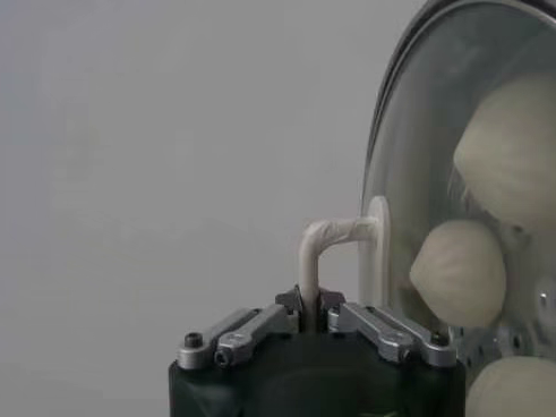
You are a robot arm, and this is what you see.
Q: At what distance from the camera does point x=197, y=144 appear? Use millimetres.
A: 525 millimeters
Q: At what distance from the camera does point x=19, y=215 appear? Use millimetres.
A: 516 millimeters
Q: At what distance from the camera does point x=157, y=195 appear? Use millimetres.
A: 522 millimeters
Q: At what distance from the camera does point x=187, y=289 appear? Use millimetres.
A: 521 millimeters
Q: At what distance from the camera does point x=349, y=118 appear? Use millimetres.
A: 532 millimeters
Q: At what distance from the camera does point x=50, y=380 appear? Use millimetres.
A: 514 millimeters
